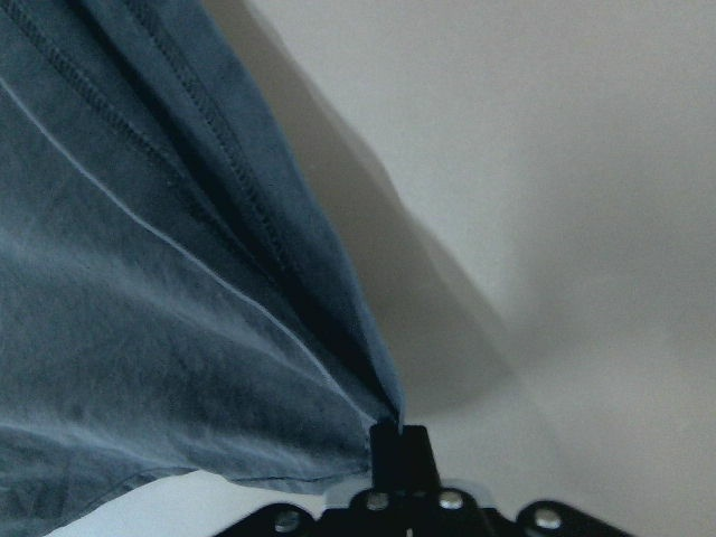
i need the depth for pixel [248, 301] 170 millimeters
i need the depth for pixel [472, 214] 156 millimeters
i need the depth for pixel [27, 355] 214 millimeters
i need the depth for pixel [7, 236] 190 millimeters
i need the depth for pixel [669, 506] 173 millimeters
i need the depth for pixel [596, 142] 138 millimeters
